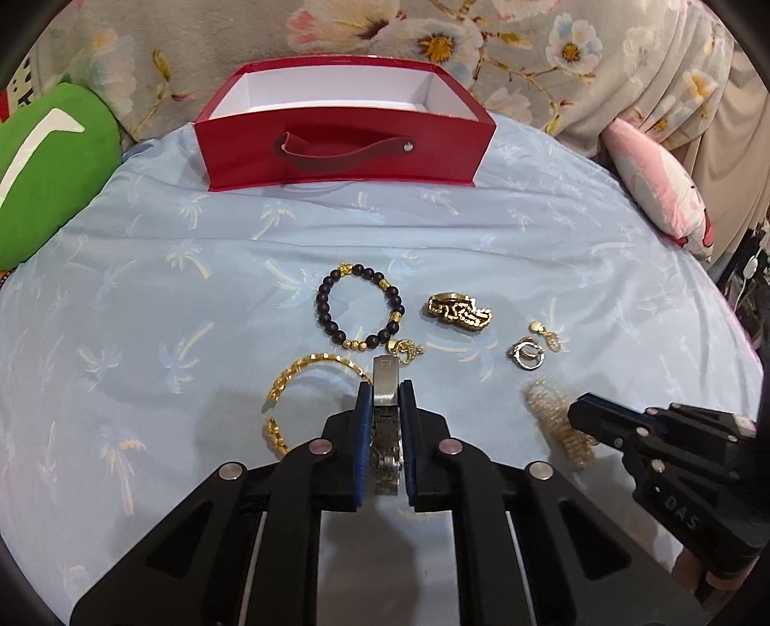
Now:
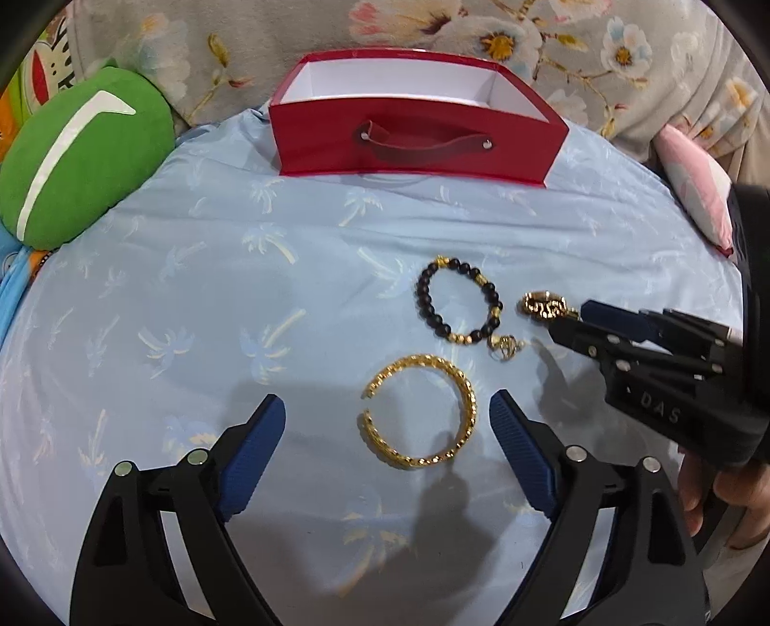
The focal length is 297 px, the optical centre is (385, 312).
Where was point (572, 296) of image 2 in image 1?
[488, 295]
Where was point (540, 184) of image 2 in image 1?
[469, 183]
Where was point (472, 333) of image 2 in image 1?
[367, 339]
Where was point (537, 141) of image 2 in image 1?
[463, 140]
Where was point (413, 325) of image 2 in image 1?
[310, 333]
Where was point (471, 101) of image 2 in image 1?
[404, 104]
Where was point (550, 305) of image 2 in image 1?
[456, 306]
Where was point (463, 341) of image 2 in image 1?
[358, 347]
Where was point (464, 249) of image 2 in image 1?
[372, 254]
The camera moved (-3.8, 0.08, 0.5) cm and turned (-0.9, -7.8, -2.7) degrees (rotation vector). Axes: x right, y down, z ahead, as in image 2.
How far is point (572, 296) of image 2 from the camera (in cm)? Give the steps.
In image 1: (488, 295)
Lens distortion: too large to triangulate
Depth by eye ≈ 19.7 cm
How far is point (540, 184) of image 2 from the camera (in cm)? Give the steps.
In image 1: (469, 183)
Lens distortion: too large to triangulate
Depth by eye ≈ 31.4 cm
